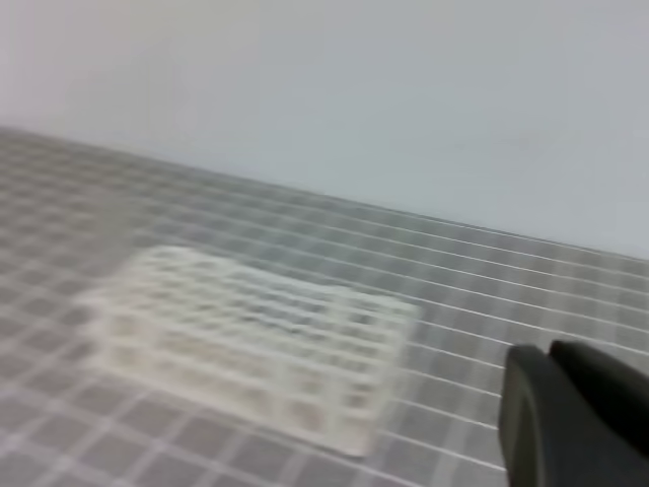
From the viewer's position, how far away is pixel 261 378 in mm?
436

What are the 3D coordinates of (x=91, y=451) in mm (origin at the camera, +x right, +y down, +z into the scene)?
(-151, 130, 424)

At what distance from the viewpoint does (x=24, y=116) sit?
1039mm

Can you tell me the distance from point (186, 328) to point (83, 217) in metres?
0.380

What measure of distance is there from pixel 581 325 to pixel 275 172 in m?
0.468

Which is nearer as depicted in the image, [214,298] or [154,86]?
[214,298]

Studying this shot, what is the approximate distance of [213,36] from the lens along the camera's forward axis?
32.79 inches

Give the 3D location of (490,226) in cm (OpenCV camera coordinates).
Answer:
(21.9, -4.2, 76.8)

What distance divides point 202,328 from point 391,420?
158mm

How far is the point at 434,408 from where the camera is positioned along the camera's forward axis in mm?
477

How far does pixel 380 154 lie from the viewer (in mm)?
801

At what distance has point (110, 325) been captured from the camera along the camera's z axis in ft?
1.548

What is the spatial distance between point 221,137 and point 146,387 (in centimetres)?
50.0

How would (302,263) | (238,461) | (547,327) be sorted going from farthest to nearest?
(302,263), (547,327), (238,461)

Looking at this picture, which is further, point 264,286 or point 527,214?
point 527,214

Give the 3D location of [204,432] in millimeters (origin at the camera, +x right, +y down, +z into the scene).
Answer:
(-78, 123, 443)

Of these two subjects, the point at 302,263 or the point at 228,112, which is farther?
the point at 228,112

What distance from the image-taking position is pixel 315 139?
836 millimetres

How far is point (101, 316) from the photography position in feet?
1.549

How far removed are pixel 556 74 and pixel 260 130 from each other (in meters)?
0.390

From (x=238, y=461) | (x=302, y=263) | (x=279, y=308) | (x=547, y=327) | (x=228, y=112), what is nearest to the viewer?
(x=238, y=461)

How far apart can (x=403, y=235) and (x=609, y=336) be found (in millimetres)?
264

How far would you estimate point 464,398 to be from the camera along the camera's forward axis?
1.602 ft
